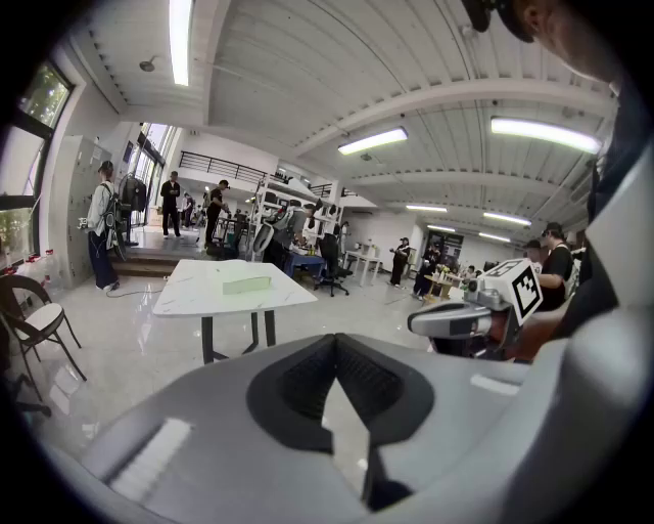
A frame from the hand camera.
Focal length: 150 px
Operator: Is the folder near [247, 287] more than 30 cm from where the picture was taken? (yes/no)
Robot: yes
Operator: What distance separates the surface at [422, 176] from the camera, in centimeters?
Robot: around 285.1 cm
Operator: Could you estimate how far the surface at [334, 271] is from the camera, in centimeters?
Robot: around 276.8 cm
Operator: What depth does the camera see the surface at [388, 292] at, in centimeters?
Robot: around 384.4 cm
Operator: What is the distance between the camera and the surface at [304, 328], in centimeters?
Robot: around 172.5 cm
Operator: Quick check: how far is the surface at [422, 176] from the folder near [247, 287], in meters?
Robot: around 3.802 m
